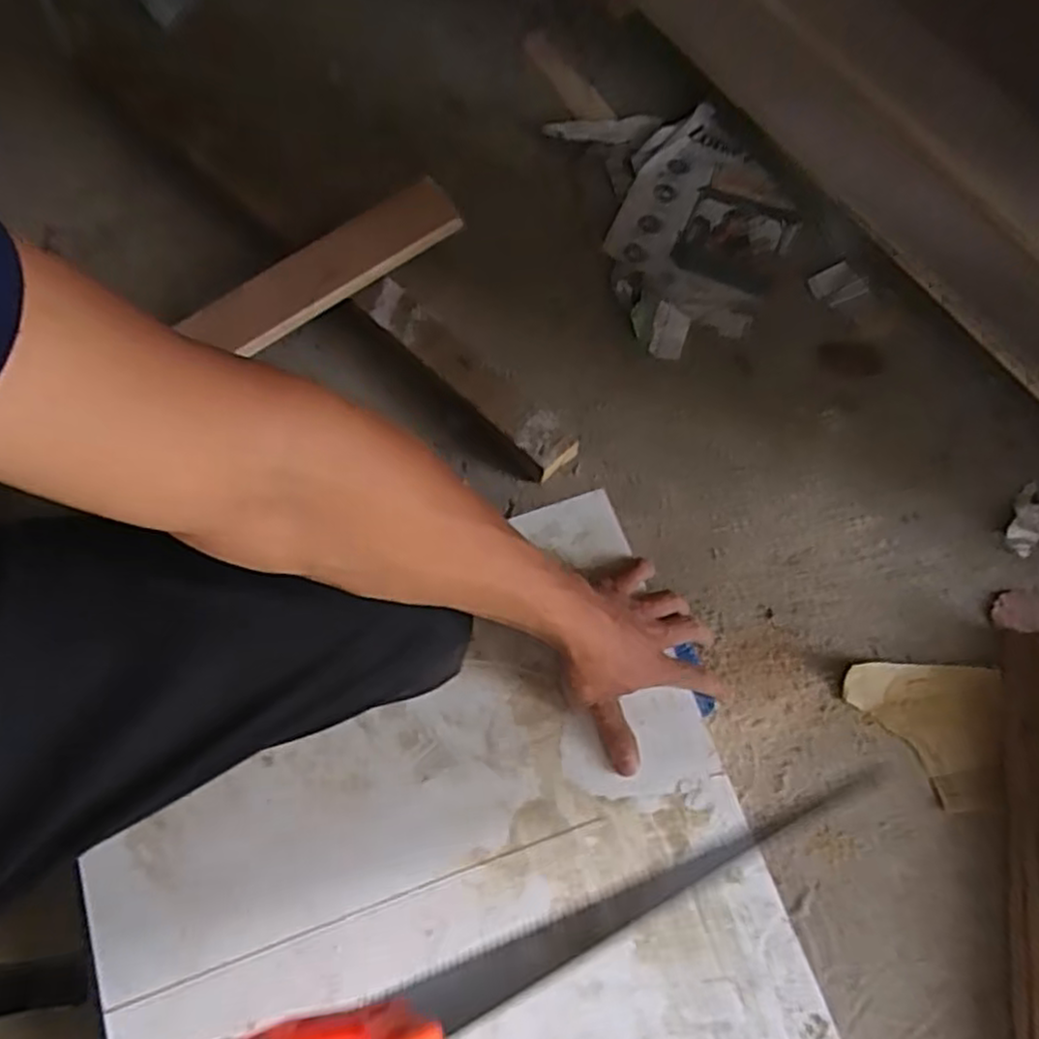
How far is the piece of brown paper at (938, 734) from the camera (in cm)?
60.7
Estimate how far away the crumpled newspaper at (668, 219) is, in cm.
76.8
